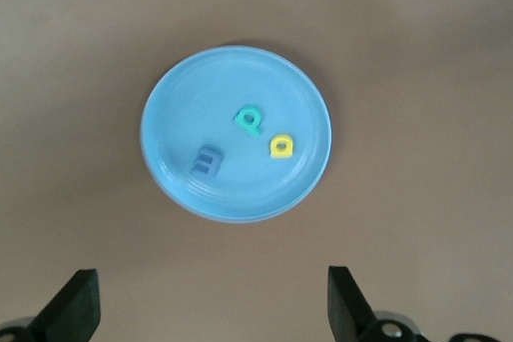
> How far do the fingertips need to slide left or right to match up with the blue plate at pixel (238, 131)?
Maybe 8 mm to the right.
> What is the remaining forward travel for the fingers to reach the blue plate?
I'd say 259 mm.
> How far up or down in the gripper frame must the TCP shift to be aligned with the blue plate?
Jog 36 mm up.
